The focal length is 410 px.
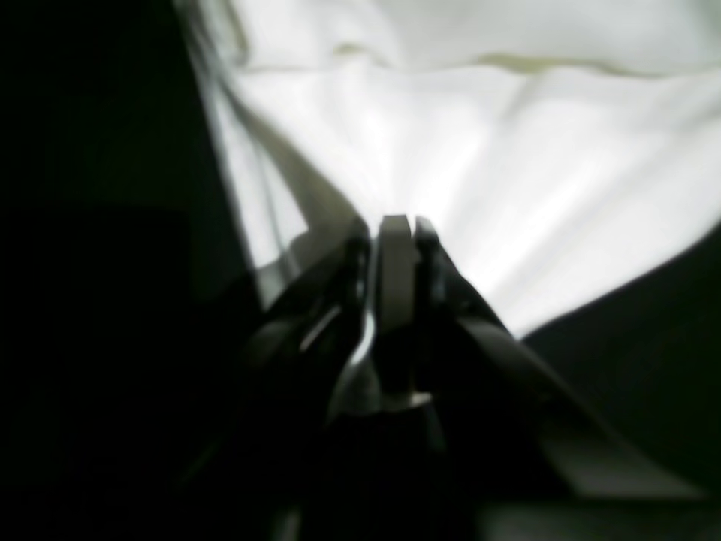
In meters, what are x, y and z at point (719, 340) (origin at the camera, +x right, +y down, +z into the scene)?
(0.124, 0.024, 0.131)

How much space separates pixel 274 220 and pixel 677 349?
0.13 meters

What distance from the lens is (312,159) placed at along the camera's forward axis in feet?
0.38

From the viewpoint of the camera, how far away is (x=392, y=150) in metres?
0.12

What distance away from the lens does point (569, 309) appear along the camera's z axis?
0.12 meters

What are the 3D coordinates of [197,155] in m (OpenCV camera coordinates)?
(-0.043, -0.031, 0.113)

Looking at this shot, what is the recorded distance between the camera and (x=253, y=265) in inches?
4.30

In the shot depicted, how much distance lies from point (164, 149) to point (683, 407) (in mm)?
173

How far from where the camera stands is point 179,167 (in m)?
0.11

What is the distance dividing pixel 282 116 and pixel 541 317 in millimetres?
96

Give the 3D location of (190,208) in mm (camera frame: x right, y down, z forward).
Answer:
(-44, -16, 110)

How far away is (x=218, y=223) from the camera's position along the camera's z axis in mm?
110

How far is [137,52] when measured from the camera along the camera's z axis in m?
0.12

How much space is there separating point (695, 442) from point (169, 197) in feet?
0.56

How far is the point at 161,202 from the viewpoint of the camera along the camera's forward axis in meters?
0.11

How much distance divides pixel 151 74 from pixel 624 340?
161 mm

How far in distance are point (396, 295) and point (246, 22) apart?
9.1 centimetres

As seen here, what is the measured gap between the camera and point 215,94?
0.386 feet
